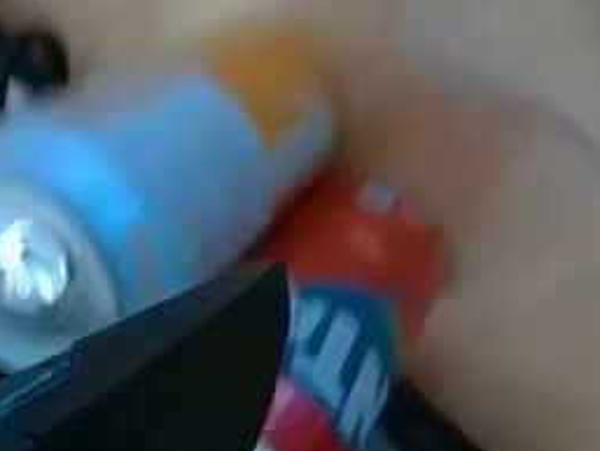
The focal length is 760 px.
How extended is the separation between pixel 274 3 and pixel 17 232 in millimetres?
127

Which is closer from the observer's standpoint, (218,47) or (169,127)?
(169,127)

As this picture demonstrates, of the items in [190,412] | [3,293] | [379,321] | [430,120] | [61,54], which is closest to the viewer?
[190,412]

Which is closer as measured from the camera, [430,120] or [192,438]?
[192,438]

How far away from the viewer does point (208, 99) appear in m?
0.220

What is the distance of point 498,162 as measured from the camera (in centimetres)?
26.3

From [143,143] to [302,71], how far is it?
0.076 metres

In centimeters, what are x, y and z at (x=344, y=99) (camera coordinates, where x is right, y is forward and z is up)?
(1.7, 27.7, 4.6)

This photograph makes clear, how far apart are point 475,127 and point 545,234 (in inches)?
1.90

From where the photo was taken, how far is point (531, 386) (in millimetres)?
304

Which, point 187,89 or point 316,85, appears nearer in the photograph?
point 187,89

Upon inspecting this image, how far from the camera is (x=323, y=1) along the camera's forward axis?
0.263 metres

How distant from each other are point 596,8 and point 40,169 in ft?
0.536

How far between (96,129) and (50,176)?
17 millimetres

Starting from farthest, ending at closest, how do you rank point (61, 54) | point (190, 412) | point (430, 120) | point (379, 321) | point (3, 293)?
point (61, 54), point (430, 120), point (379, 321), point (3, 293), point (190, 412)

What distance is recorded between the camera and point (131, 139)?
7.76 inches

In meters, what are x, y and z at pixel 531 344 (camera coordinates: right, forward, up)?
(0.092, 0.294, -0.048)

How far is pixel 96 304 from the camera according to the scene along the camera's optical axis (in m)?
0.192

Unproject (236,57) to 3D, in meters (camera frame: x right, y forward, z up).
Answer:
(-0.019, 0.245, 0.053)

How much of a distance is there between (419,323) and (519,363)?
0.064m

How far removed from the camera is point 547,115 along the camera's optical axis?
9.70 inches

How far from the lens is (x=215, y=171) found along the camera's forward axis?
210 millimetres

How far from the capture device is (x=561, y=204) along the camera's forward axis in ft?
0.853
